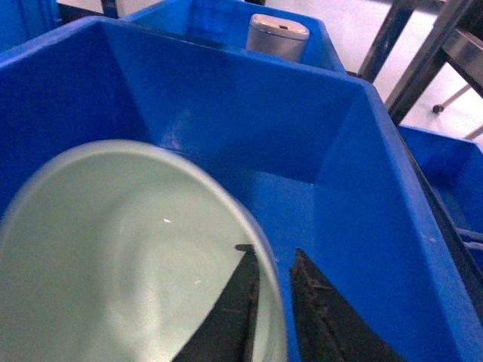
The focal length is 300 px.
Must the end effector translate rightward to align with the pale mint-green bowl? Write 1 for yes and 0 for no.
0
0.02 m forward along the gripper axis — would that still leave it short of the pale mint-green bowl? Write 1 for yes and 0 for no.
1
